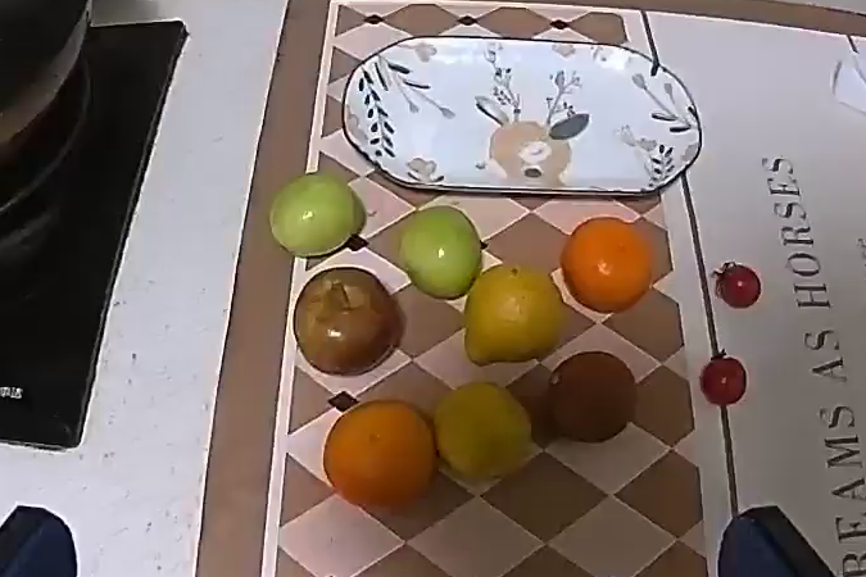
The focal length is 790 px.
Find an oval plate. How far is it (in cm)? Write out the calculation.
Position in the image: (448, 114)
Opposite edges: (344, 109), (696, 120)
Apparent size = √((696 - 344)² + (120 - 109)²) = 352 px
Actual size ≈ 28.0 cm
Depth = focal length · actual size / apparent size = 790 · 28.0 / 352 = 62.8 cm
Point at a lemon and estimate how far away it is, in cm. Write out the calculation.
Position in the image: (484, 427)
Opposite edges: (473, 382), (492, 477)
Apparent size = √((492 - 473)² + (477 - 382)²) = 97 px
Actual size ≈ 5.6 cm
Depth = focal length · actual size / apparent size = 790 · 5.6 / 97 = 45.6 cm
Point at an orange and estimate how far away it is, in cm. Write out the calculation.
Position in the image: (376, 450)
Opposite edges: (323, 454), (435, 454)
Apparent size = 435 - 323 = 112 px
Actual size ≈ 6.4 cm
Depth = focal length · actual size / apparent size = 790 · 6.4 / 112 = 45.1 cm
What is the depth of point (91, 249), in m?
0.560
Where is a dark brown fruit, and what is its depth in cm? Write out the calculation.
Position in the image: (590, 398)
Opposite edges: (581, 440), (603, 352)
Apparent size = √((603 - 581)² + (440 - 352)²) = 91 px
Actual size ≈ 5.4 cm
Depth = focal length · actual size / apparent size = 790 · 5.4 / 91 = 46.9 cm
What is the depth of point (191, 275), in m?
0.553
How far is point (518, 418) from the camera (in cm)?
44.6
